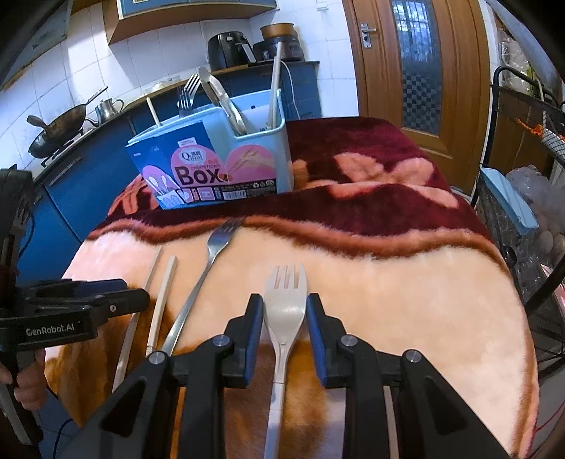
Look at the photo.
farther one between the point at (169, 349) and the point at (398, 106) = The point at (398, 106)
the point at (349, 157) z-depth = 26.5cm
measured depth of the point at (418, 113) = 95.3cm
depth reading for the point at (345, 97) = 118.6cm
shallower of the point at (196, 136) and the point at (403, 294) = The point at (403, 294)
